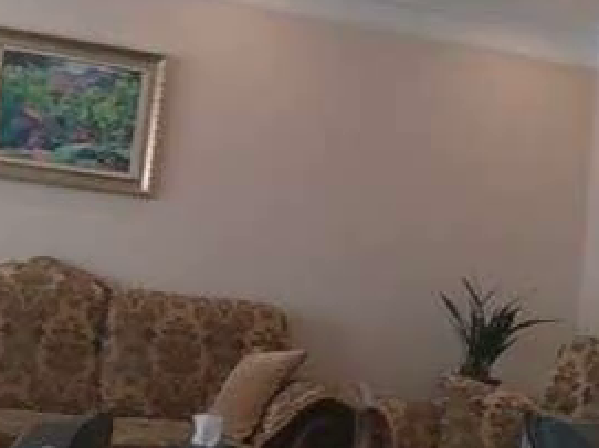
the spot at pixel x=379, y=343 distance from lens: 3.93 m
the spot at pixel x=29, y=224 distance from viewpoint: 3.56 m
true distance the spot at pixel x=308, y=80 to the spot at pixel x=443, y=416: 1.80 m
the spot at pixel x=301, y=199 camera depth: 3.89 m
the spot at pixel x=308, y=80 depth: 3.93 m
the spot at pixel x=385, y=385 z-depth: 3.88 m
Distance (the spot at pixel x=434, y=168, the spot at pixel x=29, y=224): 1.84 m
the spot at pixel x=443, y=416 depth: 2.71 m
